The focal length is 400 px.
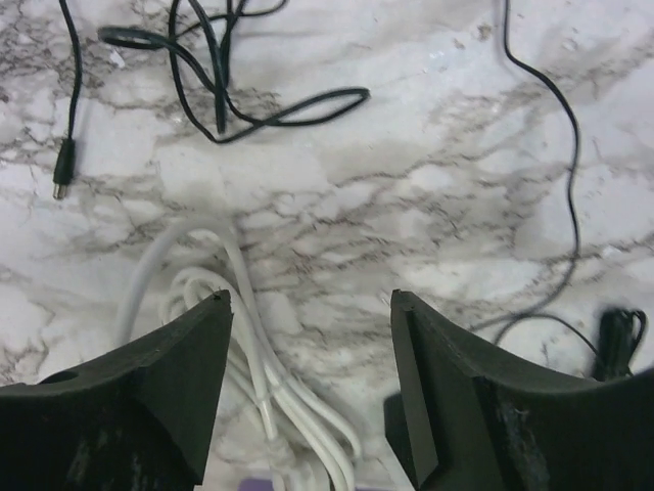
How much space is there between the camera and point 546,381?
0.065 m

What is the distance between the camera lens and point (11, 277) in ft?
0.804

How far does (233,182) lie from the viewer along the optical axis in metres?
0.220

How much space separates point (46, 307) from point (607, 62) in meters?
0.344

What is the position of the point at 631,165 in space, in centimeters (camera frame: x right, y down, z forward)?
(15.6, -4.3, 20.5)

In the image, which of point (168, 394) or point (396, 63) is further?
point (396, 63)

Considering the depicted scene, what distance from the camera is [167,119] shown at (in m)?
0.213

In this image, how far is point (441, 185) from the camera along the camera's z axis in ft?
0.702

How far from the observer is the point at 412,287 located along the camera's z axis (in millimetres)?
231

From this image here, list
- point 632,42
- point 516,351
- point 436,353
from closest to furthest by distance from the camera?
point 436,353 → point 632,42 → point 516,351

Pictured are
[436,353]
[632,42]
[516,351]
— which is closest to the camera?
[436,353]

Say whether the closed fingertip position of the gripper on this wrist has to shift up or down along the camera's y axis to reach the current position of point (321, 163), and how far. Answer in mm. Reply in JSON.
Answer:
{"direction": "up", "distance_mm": 65}

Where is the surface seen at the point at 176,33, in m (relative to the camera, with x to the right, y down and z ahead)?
(-0.078, -0.109, 0.201)

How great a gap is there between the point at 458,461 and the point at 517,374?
2.1cm

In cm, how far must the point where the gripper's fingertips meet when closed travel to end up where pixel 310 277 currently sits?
8.4

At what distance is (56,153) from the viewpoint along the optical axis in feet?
0.729

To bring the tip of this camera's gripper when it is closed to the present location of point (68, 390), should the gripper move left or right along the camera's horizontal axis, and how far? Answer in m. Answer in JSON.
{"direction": "left", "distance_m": 0.037}

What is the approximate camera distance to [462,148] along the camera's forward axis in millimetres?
208

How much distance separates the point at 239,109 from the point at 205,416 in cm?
15.3

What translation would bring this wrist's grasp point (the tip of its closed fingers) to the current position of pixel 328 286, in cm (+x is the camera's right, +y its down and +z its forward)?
(0.5, 0.3, 8.5)

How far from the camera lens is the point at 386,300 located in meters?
0.234

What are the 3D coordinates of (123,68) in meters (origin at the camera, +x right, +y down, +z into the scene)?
(-0.108, -0.094, 0.207)

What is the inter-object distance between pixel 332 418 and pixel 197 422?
0.144m

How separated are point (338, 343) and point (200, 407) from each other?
138mm

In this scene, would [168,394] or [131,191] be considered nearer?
[168,394]

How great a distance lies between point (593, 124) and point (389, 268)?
12.7 cm

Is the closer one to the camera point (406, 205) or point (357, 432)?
point (406, 205)
